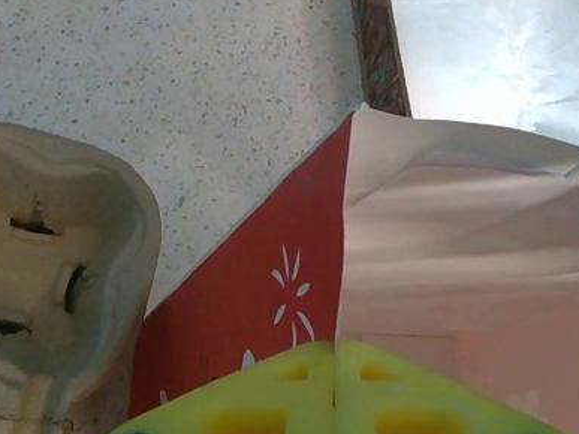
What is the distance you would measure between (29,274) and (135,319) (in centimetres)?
6.1

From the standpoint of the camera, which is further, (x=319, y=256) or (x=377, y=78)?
(x=377, y=78)

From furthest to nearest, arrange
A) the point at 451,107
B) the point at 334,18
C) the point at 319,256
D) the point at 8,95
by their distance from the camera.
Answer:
the point at 334,18 → the point at 451,107 → the point at 8,95 → the point at 319,256

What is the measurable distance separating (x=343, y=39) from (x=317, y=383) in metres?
0.398

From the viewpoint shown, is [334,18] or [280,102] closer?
[280,102]

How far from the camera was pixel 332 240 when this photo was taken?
10.5cm

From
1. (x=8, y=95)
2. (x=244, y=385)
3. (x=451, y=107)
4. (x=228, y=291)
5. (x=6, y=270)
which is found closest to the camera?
(x=244, y=385)

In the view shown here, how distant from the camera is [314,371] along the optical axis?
81mm

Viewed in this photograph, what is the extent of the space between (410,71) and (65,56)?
0.229 metres

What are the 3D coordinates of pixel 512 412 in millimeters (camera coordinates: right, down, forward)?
(26, 23, 69)

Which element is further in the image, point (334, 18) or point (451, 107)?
point (334, 18)

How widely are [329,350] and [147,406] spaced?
0.519ft

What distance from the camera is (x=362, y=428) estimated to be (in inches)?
2.65

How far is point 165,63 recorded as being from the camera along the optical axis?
1.251 feet

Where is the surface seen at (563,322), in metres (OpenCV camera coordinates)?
(0.135, 0.052, 0.284)

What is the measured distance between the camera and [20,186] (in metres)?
0.256

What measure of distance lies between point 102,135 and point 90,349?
0.156 m

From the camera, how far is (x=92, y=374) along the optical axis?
0.759ft

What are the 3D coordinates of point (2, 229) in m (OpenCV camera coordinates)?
(-0.129, 0.005, 0.271)

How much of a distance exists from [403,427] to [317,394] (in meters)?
0.011

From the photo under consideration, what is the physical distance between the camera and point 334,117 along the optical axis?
16.39 inches

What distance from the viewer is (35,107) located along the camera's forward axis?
1.131 feet

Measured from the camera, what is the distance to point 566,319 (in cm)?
28.3
